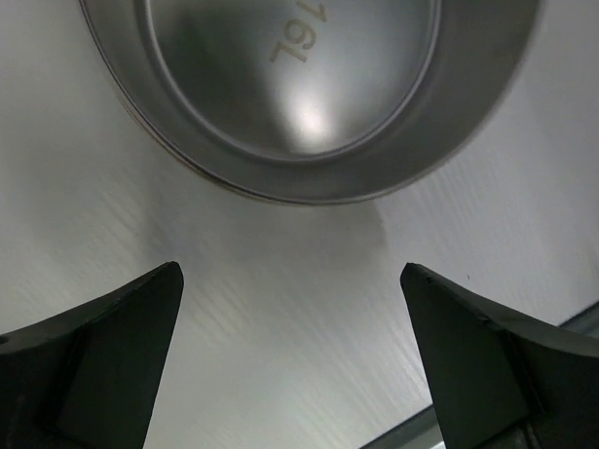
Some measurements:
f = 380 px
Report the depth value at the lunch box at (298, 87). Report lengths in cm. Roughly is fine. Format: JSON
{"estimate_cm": 14}
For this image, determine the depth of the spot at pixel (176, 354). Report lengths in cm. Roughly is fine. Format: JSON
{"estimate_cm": 17}
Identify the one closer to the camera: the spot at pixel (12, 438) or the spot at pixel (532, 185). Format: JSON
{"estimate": "spot at pixel (12, 438)"}
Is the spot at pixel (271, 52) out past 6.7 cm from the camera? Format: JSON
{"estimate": true}
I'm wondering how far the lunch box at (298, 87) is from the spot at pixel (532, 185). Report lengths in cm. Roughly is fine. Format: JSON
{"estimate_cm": 11}
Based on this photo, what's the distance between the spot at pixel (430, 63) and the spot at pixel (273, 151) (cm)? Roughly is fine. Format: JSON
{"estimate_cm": 7}
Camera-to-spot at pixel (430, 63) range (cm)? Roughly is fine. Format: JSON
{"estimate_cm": 14}
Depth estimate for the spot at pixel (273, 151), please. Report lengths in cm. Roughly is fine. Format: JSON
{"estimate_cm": 14}
